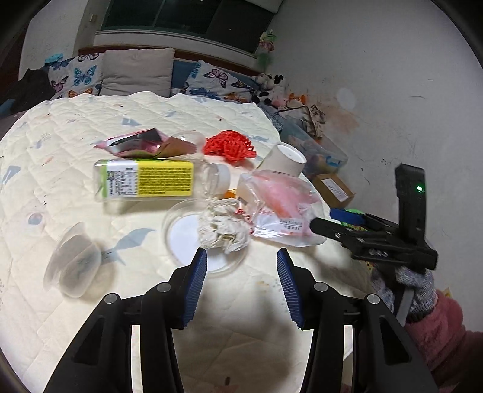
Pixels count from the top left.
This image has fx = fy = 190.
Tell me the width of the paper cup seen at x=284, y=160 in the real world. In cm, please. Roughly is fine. About 6 cm, judging by the image.
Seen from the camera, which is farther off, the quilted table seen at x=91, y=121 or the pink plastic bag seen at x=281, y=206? The quilted table.
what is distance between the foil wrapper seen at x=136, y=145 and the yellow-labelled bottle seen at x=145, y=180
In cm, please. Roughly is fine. Roughly 5 cm.
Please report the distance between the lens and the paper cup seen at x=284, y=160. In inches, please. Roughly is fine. Approximately 10 in.
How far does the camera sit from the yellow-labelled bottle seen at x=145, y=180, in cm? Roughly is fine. The depth is 17 cm.
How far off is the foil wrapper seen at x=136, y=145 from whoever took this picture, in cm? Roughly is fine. Its depth is about 18 cm.
